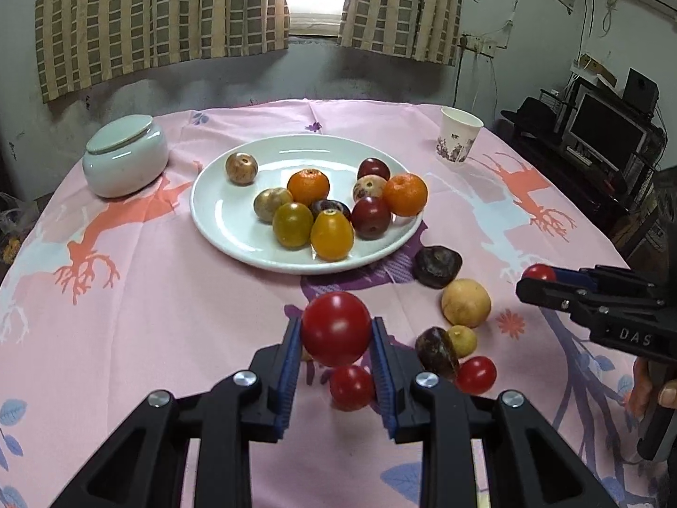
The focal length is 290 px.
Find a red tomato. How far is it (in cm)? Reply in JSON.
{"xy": [335, 322], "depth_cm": 10.6}
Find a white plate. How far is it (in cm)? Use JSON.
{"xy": [223, 214], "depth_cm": 29.6}
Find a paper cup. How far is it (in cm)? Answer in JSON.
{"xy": [461, 127], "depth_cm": 37.8}
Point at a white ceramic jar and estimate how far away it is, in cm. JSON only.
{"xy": [126, 155], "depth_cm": 28.6}
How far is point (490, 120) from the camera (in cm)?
119.9
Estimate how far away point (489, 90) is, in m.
1.079
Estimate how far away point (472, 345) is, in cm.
20.1
